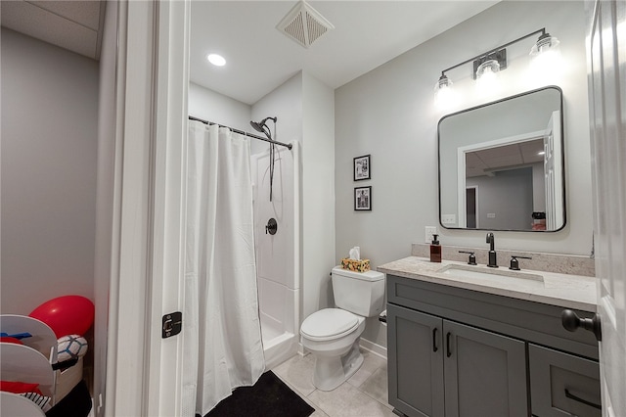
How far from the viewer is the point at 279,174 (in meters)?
2.28

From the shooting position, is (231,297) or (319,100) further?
(319,100)

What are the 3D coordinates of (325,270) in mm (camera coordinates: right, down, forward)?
(120, 609, 2295)

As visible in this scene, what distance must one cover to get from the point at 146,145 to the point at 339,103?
217 cm

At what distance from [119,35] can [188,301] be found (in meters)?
1.34

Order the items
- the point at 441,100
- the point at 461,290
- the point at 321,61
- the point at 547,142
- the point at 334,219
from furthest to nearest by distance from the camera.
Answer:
1. the point at 334,219
2. the point at 321,61
3. the point at 441,100
4. the point at 547,142
5. the point at 461,290

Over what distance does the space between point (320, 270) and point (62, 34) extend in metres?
2.66

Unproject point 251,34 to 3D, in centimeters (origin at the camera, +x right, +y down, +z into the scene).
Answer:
(-46, -130, 176)

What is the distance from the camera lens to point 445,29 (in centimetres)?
172

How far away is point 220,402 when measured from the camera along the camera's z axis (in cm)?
152

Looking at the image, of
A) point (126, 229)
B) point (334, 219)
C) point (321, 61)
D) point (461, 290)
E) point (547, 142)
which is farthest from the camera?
point (334, 219)

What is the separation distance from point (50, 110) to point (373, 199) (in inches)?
102

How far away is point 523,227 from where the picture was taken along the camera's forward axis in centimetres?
143

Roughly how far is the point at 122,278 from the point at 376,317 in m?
1.97

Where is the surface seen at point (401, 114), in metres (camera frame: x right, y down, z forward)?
(0.74, -0.79, 1.96)

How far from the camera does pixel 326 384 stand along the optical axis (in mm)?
1629

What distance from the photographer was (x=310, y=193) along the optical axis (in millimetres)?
2189

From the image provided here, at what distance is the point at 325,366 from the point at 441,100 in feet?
6.85

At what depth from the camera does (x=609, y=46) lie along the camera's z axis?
0.44 meters

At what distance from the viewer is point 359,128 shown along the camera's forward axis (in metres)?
2.24

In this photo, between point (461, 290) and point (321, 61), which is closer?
point (461, 290)

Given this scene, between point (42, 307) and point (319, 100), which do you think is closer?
point (42, 307)

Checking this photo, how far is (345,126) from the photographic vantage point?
235 cm
